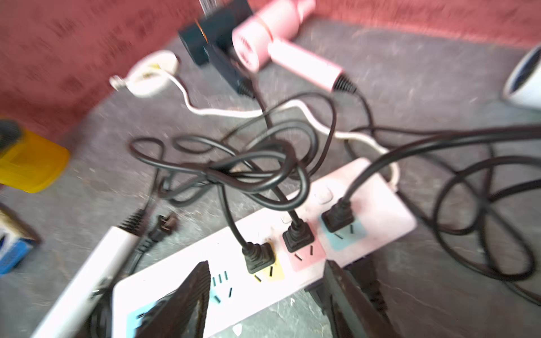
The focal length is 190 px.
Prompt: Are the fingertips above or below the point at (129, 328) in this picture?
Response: above

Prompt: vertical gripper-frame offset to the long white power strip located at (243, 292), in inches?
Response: down by 3.5

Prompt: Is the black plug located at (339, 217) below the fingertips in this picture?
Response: no

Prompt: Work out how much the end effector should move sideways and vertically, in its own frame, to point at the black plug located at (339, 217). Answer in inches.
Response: right by 2.4 and down by 0.9

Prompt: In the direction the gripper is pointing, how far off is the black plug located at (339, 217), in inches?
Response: 2.6

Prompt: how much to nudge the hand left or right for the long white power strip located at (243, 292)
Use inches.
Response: left by 0.9

